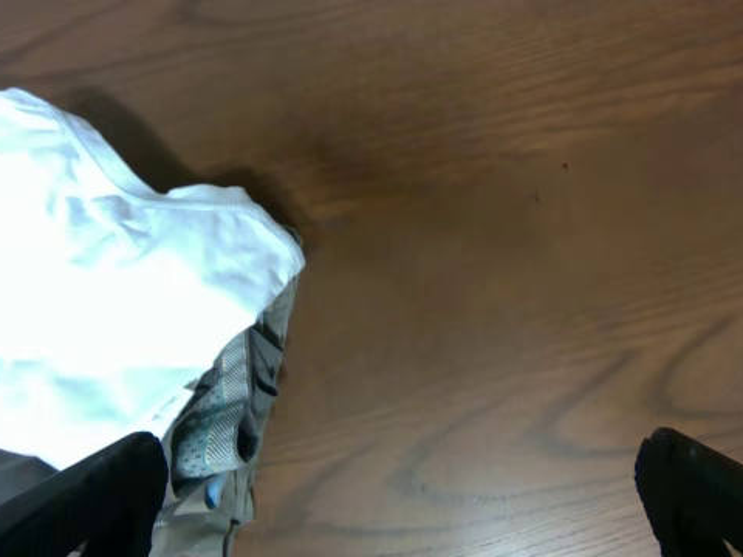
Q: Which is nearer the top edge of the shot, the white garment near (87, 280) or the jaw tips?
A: The white garment near (87, 280)
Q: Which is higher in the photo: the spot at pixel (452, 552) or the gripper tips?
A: The gripper tips
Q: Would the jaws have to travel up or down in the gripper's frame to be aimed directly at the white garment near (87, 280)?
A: Down
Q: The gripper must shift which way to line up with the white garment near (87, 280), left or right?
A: Left
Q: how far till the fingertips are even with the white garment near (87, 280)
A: 20.8 cm
